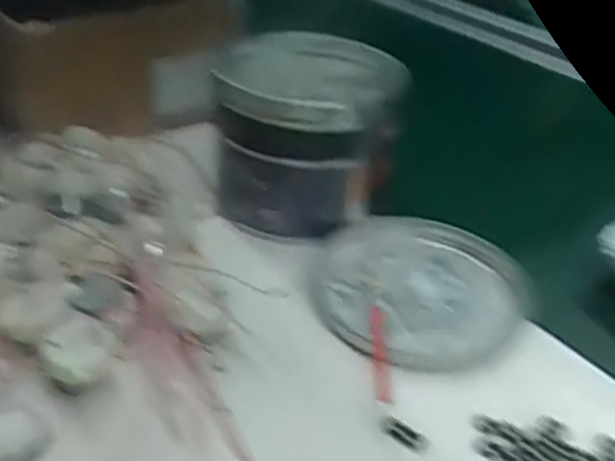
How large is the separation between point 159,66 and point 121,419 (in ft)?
1.00

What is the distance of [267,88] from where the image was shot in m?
0.49

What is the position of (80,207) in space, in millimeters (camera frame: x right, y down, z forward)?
(-142, -14, 412)

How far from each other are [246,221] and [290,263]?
0.04 meters

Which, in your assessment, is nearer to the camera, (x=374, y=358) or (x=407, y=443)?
(x=407, y=443)

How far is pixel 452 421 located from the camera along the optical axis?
0.33 metres

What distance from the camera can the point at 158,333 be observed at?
0.34 metres

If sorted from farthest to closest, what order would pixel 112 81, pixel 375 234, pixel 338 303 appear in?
pixel 112 81, pixel 375 234, pixel 338 303

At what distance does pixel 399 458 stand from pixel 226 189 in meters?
0.21

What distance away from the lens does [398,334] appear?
37.1 centimetres

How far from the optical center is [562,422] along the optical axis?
13.05 inches

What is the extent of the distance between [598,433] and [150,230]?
0.873ft

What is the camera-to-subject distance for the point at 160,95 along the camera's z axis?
1.818 ft

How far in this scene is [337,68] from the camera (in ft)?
1.53

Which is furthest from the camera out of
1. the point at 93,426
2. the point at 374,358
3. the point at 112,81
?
the point at 112,81

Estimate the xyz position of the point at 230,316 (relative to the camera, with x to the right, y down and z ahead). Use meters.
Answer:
(-0.041, 0.046, 0.351)

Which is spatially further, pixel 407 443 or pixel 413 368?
pixel 413 368

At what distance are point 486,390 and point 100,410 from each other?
19.7cm

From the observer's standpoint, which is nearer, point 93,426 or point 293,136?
point 93,426

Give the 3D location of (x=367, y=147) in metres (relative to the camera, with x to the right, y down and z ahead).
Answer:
(0.039, -0.053, 0.425)

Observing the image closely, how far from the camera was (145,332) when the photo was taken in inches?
13.43

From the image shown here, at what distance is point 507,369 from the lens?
1.177ft

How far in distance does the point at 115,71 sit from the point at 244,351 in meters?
0.34
